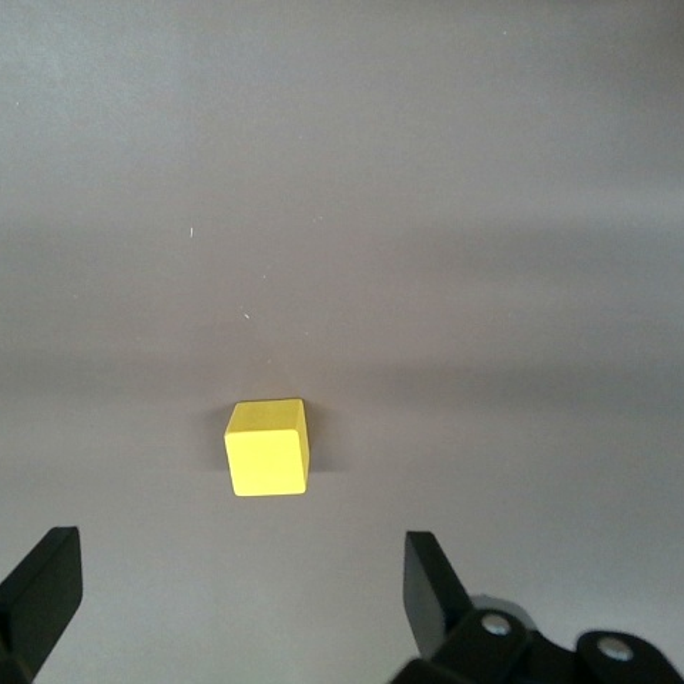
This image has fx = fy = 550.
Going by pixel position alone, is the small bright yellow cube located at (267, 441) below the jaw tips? No
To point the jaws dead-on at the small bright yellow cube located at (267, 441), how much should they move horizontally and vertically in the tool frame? Right by 0.2 cm, down by 2.5 cm
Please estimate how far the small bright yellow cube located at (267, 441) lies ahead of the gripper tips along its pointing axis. 19.3 cm
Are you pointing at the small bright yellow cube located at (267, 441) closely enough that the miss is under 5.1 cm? Yes
